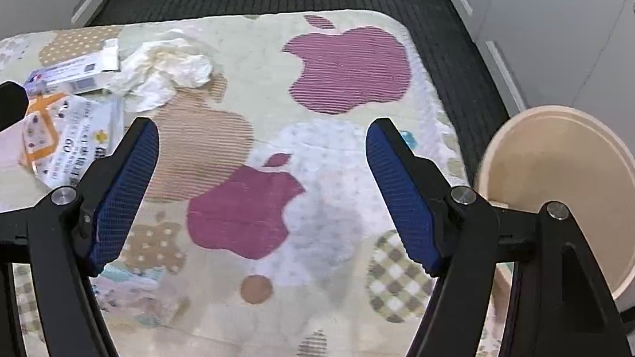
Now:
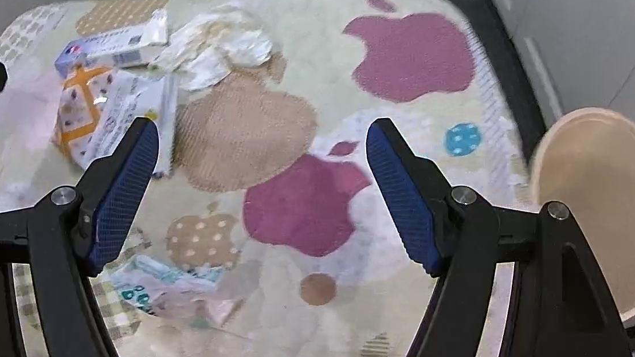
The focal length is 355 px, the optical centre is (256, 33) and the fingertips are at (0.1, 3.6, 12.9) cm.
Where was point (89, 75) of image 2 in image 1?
[48, 101]
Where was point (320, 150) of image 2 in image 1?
[256, 162]
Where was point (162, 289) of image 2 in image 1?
[111, 287]
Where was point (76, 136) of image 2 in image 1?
[39, 156]
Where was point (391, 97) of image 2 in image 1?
[326, 110]
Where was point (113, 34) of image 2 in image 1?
[70, 62]
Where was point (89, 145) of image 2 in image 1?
[50, 165]
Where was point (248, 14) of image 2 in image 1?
[190, 39]
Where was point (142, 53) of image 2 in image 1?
[97, 79]
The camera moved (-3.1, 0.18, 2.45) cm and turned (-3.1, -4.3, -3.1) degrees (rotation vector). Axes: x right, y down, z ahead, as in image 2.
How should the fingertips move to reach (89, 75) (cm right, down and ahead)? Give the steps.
Same point in image 1: (48, 101)
Lens distortion: too large to triangulate
Depth by eye ≈ 26.3 cm
Right of the camera ≈ -13.5 cm
Down from the camera ≈ 3.4 cm
Offset = (right, down, depth) - fingertips = (-13.5, 3.4, 26.3) - (0.1, 3.6, 12.9) = (-13.6, -0.2, 13.4) cm
Would closing now pinch that exact spot? no
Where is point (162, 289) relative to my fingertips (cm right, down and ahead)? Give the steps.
Same point in image 1: (111, 287)
Lens distortion: too large to triangulate
Depth by eye ≈ 14.7 cm
Right of the camera ≈ -5.0 cm
Down from the camera ≈ 13.6 cm
Offset = (right, down, depth) - fingertips = (-5.0, 13.6, 14.7) - (0.1, 3.6, 12.9) = (-5.1, 10.0, 1.8) cm
Would closing now pinch that exact spot? no
